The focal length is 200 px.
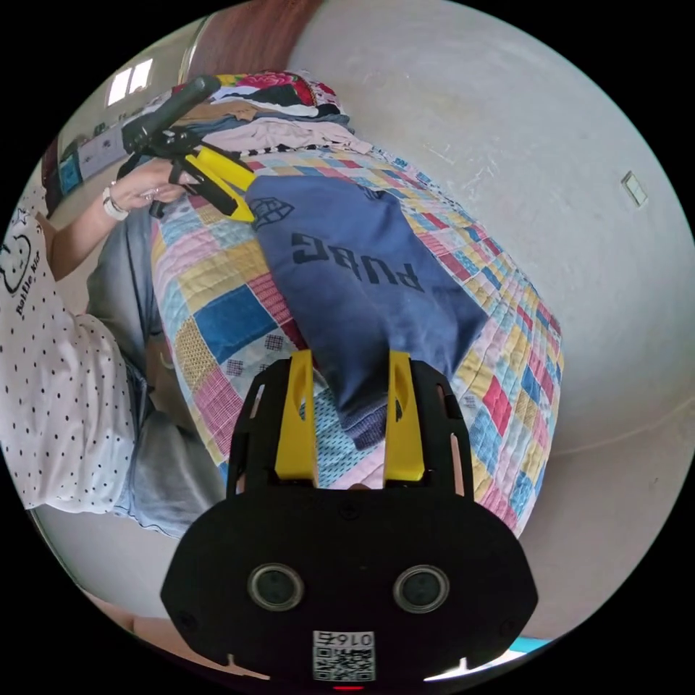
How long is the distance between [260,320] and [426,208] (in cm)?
62.3

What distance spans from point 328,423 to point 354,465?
0.045 metres

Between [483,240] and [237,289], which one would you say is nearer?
[237,289]

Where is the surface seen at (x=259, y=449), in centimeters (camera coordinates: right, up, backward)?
(-3.2, -3.5, -6.4)

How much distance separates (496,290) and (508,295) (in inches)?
2.59

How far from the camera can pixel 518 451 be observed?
24.2 centimetres

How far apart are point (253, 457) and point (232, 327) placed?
17.0 centimetres

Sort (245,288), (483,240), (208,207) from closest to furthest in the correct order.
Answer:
1. (245,288)
2. (208,207)
3. (483,240)

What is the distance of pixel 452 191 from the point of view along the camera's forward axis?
63.2 cm

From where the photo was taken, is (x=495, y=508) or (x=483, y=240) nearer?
(x=495, y=508)

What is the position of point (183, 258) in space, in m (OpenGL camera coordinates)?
(-0.233, 0.131, -0.211)

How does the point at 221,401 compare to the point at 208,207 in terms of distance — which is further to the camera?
the point at 208,207

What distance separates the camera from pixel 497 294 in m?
0.428

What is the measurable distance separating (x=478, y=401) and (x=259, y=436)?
0.285 meters

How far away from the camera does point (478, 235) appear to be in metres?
0.551

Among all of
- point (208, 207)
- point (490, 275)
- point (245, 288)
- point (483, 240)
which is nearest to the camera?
point (245, 288)

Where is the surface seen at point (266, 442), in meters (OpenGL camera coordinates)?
(-0.030, -0.033, -0.066)

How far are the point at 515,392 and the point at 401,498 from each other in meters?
0.393

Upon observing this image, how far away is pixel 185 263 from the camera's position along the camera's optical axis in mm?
209

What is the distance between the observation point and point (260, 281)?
22.0cm

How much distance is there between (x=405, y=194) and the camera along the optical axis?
1.723 ft

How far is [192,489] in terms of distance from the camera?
0.191 metres

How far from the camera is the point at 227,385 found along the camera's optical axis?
0.582 ft
